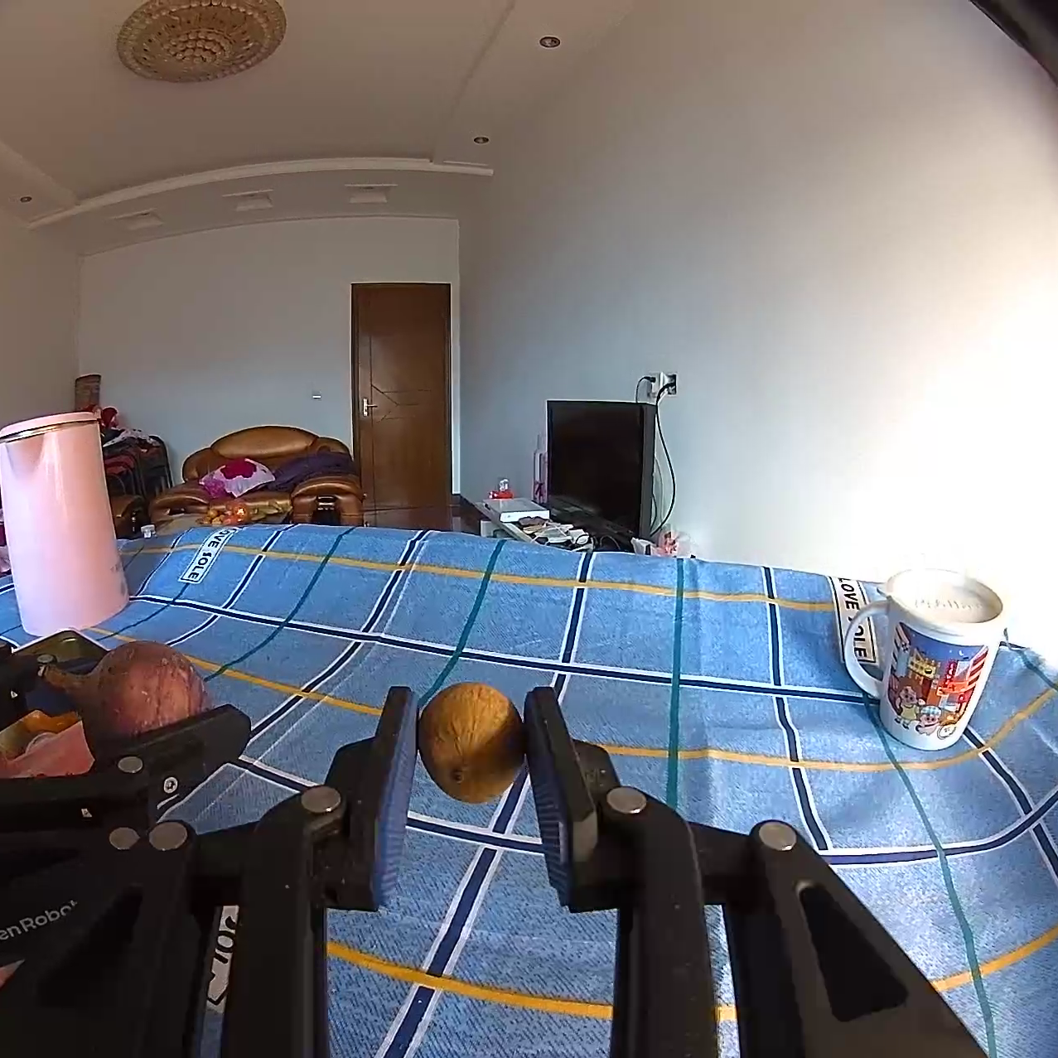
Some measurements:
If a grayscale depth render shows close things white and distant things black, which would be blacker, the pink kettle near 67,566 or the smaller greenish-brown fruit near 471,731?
the pink kettle

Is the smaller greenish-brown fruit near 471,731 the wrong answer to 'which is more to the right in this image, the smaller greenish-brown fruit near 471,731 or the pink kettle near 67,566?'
no

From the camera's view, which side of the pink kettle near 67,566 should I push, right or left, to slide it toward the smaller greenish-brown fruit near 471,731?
left

